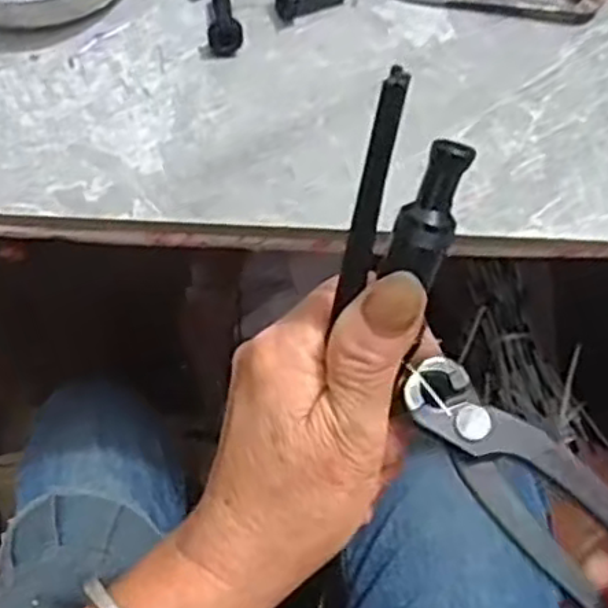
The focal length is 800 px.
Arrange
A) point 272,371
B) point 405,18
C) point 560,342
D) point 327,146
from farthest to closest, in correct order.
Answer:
1. point 560,342
2. point 405,18
3. point 327,146
4. point 272,371

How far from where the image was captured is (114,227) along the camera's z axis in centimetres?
38.8

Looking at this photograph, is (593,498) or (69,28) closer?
(593,498)

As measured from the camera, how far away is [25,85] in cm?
40.7

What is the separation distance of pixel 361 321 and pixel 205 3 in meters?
0.26

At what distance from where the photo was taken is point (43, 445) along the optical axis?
0.56 metres

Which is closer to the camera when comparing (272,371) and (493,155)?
(272,371)

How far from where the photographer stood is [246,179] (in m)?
0.40

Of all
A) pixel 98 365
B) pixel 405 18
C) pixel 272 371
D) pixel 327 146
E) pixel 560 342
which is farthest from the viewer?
pixel 560 342

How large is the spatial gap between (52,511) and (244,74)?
12.02 inches

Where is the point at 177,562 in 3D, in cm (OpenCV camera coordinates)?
(-4.3, 8.8, 26.2)

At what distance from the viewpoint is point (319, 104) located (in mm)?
425

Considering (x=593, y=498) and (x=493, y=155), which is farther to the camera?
(x=493, y=155)

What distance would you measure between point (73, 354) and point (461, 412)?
0.47 meters

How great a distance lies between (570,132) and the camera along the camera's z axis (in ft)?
1.44

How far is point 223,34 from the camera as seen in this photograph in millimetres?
423

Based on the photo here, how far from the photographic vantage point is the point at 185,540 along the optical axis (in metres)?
0.27

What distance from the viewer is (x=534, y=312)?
124.5 cm

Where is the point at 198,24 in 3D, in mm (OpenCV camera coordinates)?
(-58, -147, 437)

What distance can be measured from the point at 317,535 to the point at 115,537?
295mm

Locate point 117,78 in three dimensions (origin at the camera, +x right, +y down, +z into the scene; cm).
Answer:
(-9.8, -11.5, 41.6)

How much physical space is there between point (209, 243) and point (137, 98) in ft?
0.28

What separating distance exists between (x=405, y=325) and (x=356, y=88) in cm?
21.8
